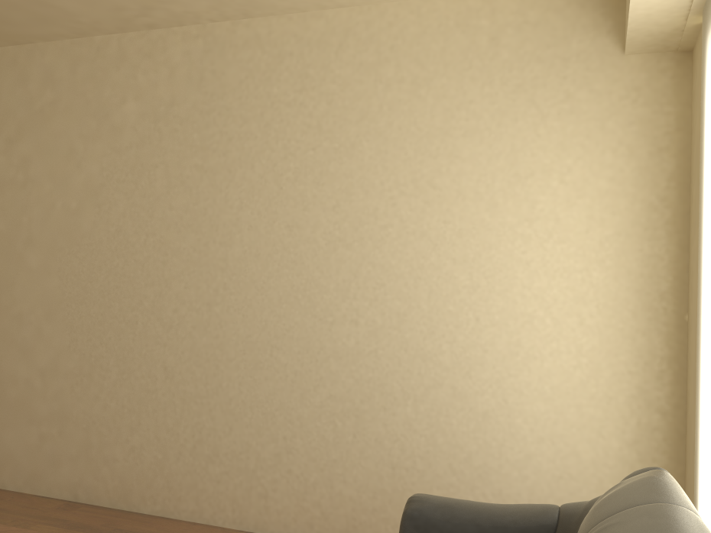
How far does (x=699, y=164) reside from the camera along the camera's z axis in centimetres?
290

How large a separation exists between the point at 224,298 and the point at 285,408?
742mm

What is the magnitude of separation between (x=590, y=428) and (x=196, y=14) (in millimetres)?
3168

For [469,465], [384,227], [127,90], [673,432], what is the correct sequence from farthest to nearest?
[127,90] > [384,227] > [469,465] > [673,432]

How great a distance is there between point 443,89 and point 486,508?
2181mm

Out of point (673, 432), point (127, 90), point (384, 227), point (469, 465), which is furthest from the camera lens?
point (127, 90)

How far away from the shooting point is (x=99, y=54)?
14.5 ft

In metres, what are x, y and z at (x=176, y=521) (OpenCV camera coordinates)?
(-1.06, 1.51, 4.00)

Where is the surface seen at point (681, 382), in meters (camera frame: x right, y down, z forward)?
(1.52, 0.54, 3.16)

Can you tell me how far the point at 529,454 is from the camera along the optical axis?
3373 mm

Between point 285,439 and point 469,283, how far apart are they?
136cm

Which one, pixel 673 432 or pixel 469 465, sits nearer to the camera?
pixel 673 432

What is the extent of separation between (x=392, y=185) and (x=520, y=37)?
3.29 ft

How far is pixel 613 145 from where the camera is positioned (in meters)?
3.31

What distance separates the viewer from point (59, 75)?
14.8ft

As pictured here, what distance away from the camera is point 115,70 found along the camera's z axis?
436cm

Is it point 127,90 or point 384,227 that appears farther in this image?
point 127,90

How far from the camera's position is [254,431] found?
12.8 ft

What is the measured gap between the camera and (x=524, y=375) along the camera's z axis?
3.40 metres

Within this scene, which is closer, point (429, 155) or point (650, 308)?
point (650, 308)

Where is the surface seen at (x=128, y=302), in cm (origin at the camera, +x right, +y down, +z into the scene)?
(-141, 22, 424)

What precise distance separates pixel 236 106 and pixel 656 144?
2326 mm

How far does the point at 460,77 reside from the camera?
359cm
